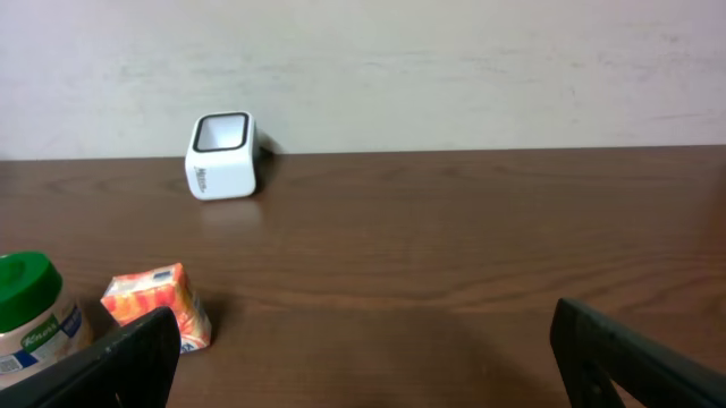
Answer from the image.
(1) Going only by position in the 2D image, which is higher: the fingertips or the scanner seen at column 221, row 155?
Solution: the scanner seen at column 221, row 155
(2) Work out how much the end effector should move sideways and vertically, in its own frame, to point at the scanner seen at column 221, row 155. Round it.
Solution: left by 18 centimeters, down by 7 centimeters
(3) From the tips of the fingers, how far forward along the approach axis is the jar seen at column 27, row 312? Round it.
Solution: 12 centimeters
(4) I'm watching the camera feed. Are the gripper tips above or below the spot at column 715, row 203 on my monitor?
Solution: below
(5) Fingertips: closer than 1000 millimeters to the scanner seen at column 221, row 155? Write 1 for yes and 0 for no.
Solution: 1
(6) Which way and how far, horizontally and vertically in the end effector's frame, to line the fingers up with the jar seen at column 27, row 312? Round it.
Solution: left by 23 centimeters, down by 10 centimeters
